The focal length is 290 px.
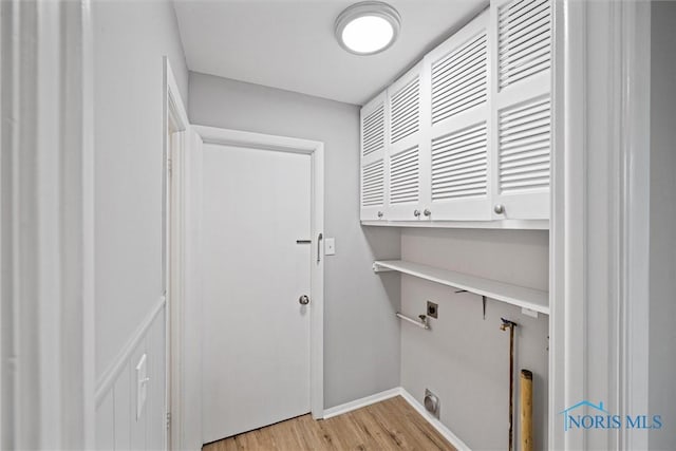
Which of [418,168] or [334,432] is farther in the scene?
[334,432]

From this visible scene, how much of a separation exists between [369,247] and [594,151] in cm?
176

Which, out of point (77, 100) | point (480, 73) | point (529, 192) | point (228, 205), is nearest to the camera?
point (77, 100)

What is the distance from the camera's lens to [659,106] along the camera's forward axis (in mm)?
562

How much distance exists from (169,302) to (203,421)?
809mm

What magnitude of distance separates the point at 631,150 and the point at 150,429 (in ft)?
4.32

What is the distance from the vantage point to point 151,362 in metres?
0.86

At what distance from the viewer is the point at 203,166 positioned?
5.88ft

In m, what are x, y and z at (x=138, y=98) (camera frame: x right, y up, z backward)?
(-0.50, 0.32, -0.72)

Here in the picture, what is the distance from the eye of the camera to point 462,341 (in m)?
1.74

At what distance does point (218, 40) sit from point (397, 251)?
1804mm

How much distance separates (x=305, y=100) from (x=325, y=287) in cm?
134

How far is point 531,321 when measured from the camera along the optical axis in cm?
135

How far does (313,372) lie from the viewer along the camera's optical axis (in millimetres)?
2062

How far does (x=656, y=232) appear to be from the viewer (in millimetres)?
561

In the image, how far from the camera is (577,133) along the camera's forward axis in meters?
0.56

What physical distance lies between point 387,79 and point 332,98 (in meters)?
0.45

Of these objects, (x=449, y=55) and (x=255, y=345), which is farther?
(x=255, y=345)

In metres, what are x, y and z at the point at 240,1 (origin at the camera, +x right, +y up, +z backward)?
(-0.40, 0.92, -1.19)

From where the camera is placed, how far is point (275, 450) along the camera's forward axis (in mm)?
1764

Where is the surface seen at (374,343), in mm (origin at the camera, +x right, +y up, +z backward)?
(283, -919, -2250)

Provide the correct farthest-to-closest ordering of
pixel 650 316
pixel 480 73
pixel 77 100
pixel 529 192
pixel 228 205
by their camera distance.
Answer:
pixel 228 205
pixel 480 73
pixel 529 192
pixel 650 316
pixel 77 100

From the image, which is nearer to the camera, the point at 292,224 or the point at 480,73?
the point at 480,73
